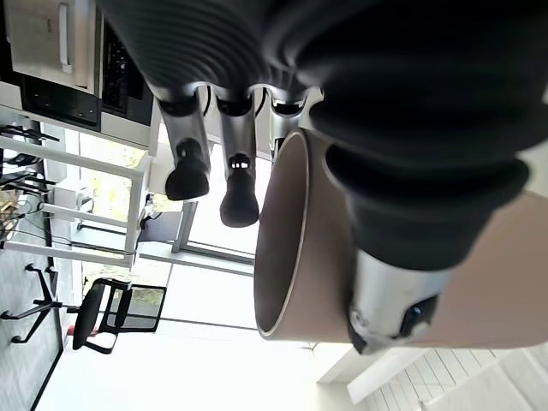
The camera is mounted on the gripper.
Question: Camera-to-pixel (274, 160) range?
A) 150 millimeters B) 103 millimeters C) 219 millimeters
Answer: A) 150 millimeters

Question: how far away is pixel (225, 203) from the camera in this shot
A) 242 millimeters B) 129 millimeters
Answer: B) 129 millimeters

Question: Ranking pixel (443, 263) and pixel (26, 40) by distance from the camera, which comes out farther?
A) pixel (26, 40) B) pixel (443, 263)
Answer: A) pixel (26, 40)

Question: Is pixel (146, 148) in excess of 2000 millimeters from the lens?
A) Yes B) No
Answer: B) No

Question: In this photo, does pixel (408, 274) lie less than 200 millimeters from the point the shot was taken from?
A) No B) Yes
Answer: B) Yes

Question: Looking at this photo, what's the depth of pixel (425, 306)?
A) 319 millimeters B) 633 millimeters C) 81 millimeters D) 161 millimeters
Answer: C) 81 millimeters

Question: Tell me the distance between pixel (408, 274) and pixel (425, 306).
Answer: 19 millimeters.

